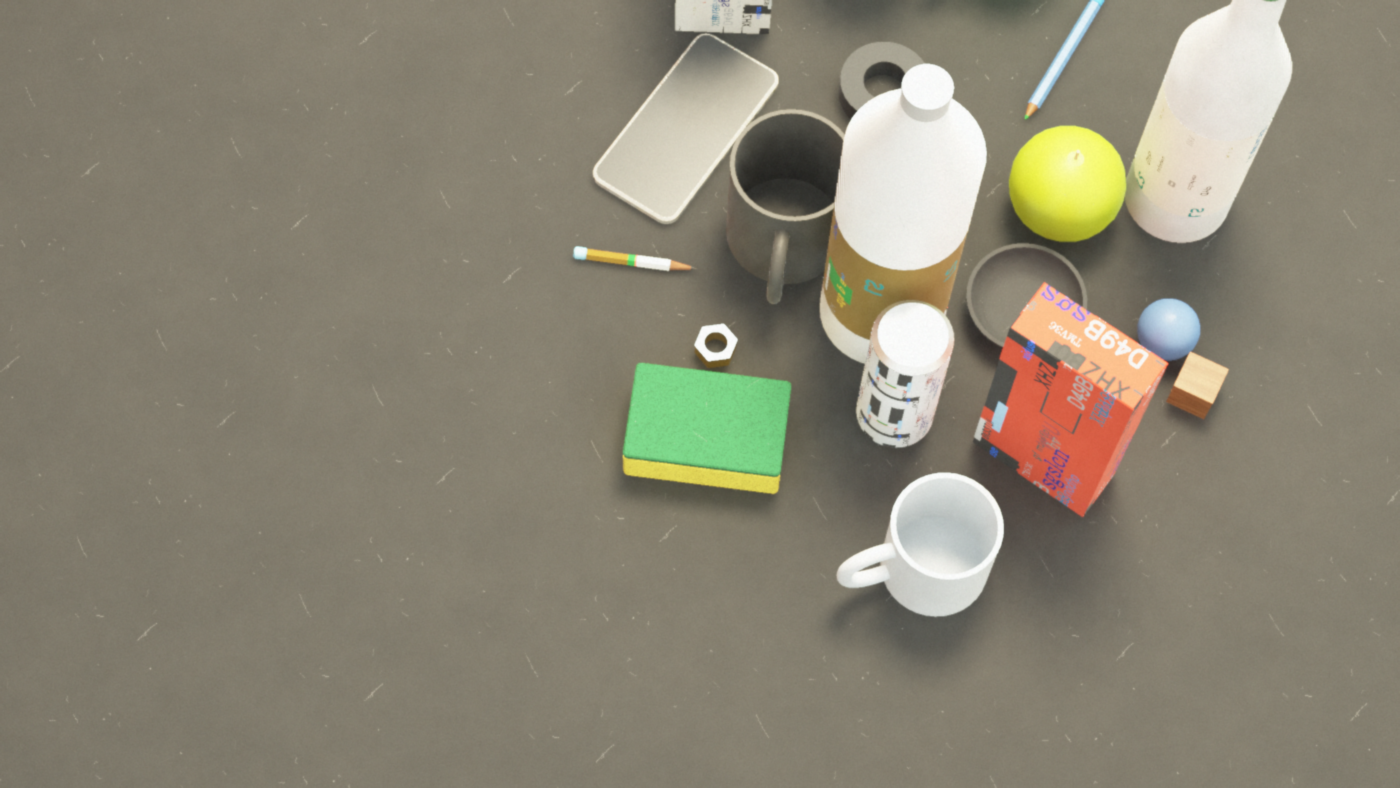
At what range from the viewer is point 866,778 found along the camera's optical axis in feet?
5.21

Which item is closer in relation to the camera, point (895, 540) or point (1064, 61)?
point (895, 540)

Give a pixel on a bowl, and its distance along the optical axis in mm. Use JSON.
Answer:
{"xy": [1016, 285], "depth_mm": 1725}

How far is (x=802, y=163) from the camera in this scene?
173.0cm

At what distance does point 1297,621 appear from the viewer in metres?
1.64

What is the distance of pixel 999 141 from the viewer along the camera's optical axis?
1774 mm

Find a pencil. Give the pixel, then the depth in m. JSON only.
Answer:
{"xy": [1063, 56], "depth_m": 1.792}

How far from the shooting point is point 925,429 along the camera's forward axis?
65.57 inches

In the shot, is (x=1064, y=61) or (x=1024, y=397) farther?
(x=1064, y=61)

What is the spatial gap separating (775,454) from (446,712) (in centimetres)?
27.7

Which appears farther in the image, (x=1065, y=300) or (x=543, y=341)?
(x=543, y=341)

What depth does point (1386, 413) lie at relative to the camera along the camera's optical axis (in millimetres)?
1696

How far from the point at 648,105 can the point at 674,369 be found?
8.81 inches

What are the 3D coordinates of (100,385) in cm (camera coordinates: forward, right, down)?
(168.7, -41.4, -0.6)

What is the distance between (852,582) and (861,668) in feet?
0.20

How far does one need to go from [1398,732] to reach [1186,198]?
0.39 metres

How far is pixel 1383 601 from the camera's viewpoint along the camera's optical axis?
5.388ft

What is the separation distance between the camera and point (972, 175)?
4.891 feet

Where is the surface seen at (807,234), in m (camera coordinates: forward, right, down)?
(1.657, 0.073, -0.108)
